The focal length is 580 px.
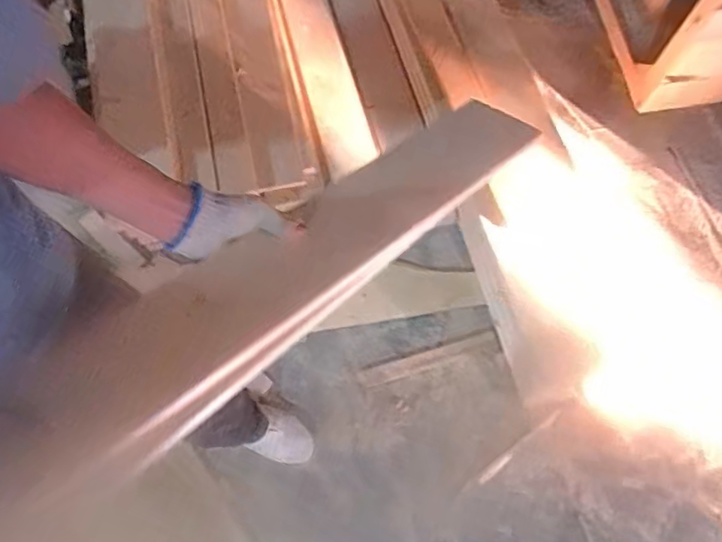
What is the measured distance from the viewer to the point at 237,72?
146.5 centimetres

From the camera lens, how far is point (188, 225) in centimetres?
57.6

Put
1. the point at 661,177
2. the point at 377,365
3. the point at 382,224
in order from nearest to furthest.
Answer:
the point at 382,224 → the point at 377,365 → the point at 661,177

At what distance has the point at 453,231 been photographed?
1494 millimetres

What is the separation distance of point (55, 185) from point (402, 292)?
0.955 meters

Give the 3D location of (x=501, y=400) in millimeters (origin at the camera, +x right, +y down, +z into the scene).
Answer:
(306, 284, 1295)

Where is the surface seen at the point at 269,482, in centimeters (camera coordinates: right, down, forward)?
(-19.6, 44.9, 121.7)

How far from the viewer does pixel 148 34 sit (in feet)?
4.881

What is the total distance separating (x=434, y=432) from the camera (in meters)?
1.276

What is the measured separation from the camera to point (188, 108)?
1.405 meters

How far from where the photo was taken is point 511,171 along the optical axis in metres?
1.694

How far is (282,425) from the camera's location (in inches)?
49.27

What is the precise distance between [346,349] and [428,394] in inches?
8.17

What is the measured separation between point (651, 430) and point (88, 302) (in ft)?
3.829

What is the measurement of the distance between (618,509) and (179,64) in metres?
1.449

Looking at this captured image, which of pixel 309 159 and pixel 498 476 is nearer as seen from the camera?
pixel 498 476

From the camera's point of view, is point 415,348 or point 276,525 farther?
point 415,348

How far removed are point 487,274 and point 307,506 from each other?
0.643 m

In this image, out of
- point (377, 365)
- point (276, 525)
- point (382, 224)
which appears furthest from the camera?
point (377, 365)

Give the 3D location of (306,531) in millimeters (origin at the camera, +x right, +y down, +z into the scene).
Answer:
(-115, 540, 1193)

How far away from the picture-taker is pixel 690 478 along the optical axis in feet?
4.114

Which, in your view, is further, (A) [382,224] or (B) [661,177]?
(B) [661,177]

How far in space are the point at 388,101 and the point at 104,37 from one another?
0.806 meters
